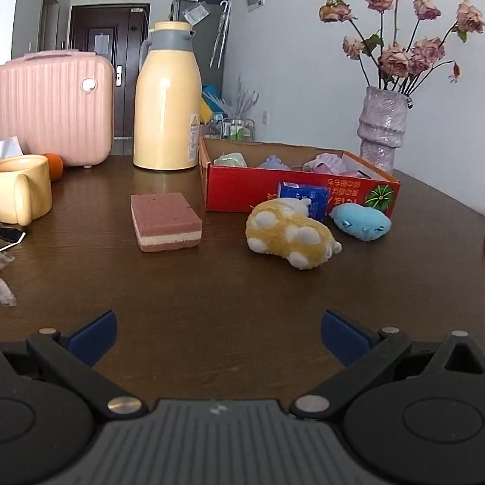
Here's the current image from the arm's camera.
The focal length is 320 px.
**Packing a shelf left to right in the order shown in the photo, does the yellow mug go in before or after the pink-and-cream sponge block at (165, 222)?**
Before

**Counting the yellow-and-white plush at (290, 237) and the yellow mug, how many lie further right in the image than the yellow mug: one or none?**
One

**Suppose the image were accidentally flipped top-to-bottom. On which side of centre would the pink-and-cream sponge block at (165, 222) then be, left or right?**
Left

